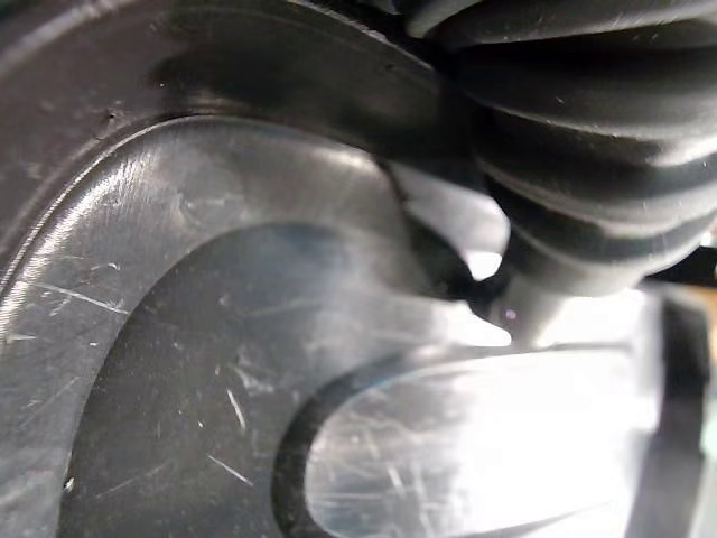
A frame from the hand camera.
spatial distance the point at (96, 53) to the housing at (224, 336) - 2.5 in
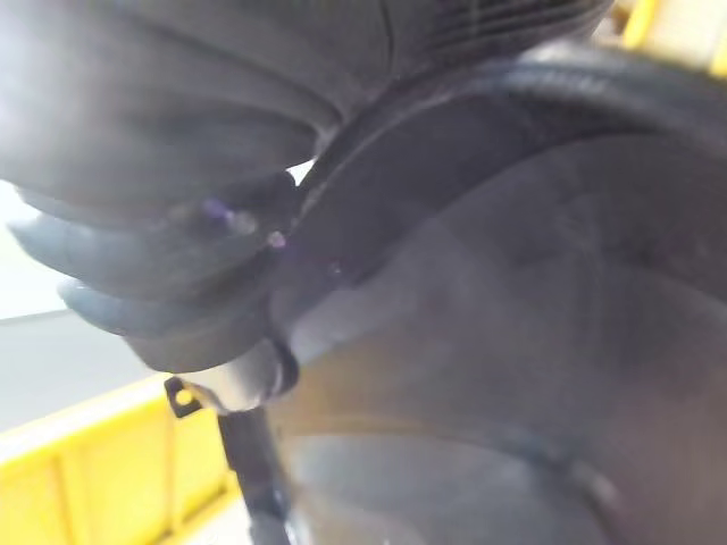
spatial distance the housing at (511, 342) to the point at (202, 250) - 3.7 in
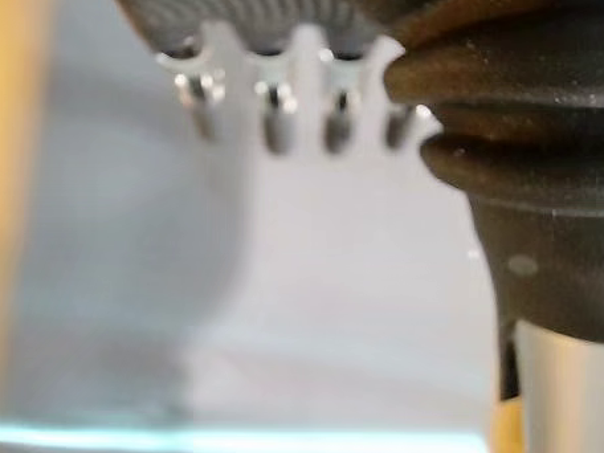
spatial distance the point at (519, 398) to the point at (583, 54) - 2.7 in
